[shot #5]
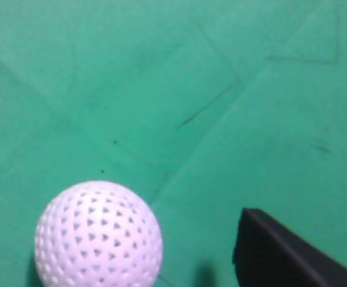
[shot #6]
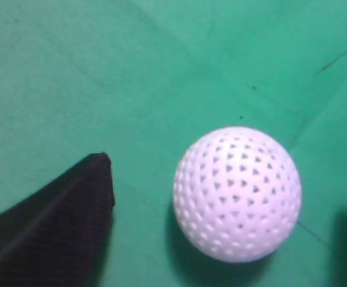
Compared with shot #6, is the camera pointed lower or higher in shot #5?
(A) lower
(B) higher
B

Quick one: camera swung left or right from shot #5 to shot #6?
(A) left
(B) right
A

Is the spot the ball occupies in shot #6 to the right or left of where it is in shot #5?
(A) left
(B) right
B

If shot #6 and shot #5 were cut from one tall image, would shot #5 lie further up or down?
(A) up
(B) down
A

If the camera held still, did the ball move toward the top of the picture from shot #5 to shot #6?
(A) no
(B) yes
B

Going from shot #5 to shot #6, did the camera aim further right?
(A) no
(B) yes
A

